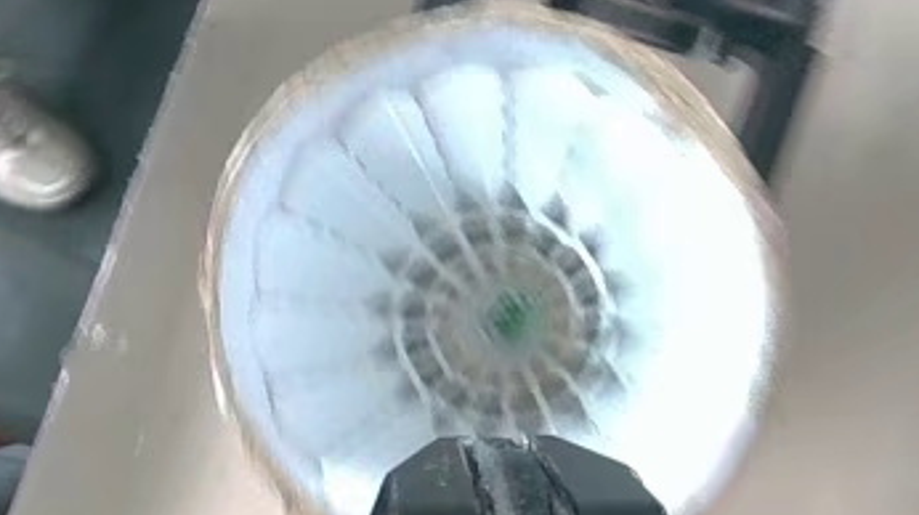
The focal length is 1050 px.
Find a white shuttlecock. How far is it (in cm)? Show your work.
Location: (490, 226)
Edge pixels: (204, 281), (780, 249)
Apparent size = √((780 - 204)² + (281 - 249)²) = 577 px
True size ≈ 8.2 cm
Distance from the camera = focal length · true size / apparent size = 1050 · 8.2 / 577 = 14.9 cm
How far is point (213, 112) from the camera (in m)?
0.29
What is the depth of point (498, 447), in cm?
8.4
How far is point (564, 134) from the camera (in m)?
0.16
